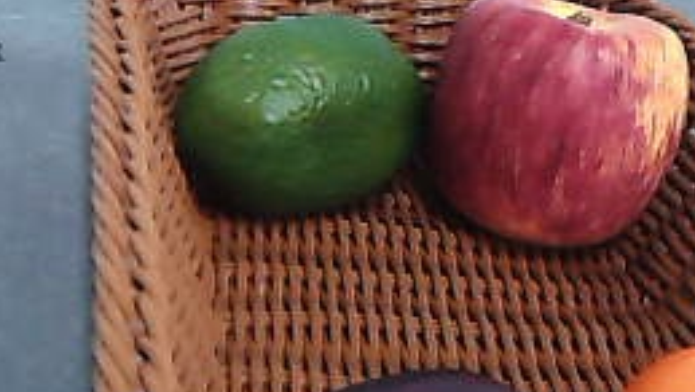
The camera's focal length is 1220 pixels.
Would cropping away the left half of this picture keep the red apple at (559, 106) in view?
yes
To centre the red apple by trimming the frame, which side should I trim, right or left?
left
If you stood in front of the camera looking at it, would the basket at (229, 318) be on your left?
no
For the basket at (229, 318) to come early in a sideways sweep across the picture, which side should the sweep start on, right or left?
left
